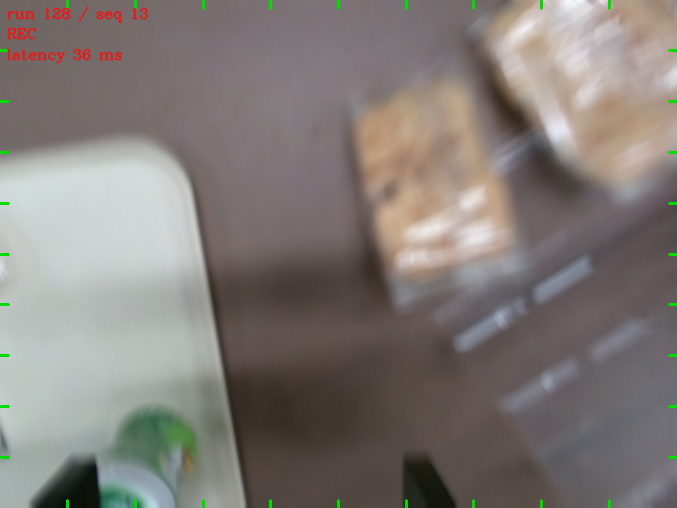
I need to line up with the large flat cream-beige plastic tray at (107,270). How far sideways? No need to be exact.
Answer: left: 10 cm
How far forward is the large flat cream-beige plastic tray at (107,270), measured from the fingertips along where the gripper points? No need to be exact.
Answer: roughly 16 cm
